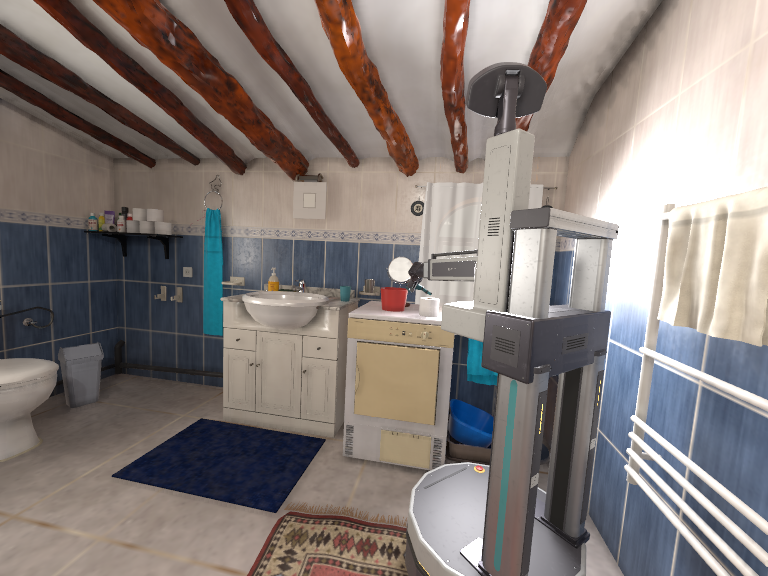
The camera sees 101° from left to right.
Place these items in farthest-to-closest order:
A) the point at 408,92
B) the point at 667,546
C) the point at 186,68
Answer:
the point at 408,92 → the point at 186,68 → the point at 667,546

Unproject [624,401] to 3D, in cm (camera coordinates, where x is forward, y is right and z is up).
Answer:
(132.1, 99.4, -46.9)

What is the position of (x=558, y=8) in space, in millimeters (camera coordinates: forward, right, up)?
(1118, 610, 977)

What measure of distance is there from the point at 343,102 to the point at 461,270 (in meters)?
1.239

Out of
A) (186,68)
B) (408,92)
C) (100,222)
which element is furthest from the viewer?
(100,222)

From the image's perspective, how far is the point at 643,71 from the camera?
1349mm

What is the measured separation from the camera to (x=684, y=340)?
40.26 inches

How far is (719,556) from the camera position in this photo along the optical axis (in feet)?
2.790

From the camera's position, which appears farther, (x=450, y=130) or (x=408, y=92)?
(x=450, y=130)

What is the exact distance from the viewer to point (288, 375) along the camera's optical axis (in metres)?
2.102

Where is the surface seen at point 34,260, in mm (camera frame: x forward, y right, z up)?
(2279, -2490, 196)

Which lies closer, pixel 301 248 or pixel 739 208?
pixel 739 208

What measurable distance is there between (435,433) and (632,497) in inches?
33.73

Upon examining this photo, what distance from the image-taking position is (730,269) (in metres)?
0.742

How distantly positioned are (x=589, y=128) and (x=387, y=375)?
1.823 meters

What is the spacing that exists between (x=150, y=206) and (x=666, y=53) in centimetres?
342.9

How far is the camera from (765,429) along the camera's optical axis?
29.75 inches

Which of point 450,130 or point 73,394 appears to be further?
point 73,394

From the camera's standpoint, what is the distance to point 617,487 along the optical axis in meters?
1.329

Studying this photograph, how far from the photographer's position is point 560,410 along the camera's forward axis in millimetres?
1114

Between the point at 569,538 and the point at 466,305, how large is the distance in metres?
0.871

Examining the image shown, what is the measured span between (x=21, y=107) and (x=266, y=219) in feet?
5.496

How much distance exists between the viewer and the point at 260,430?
2105mm
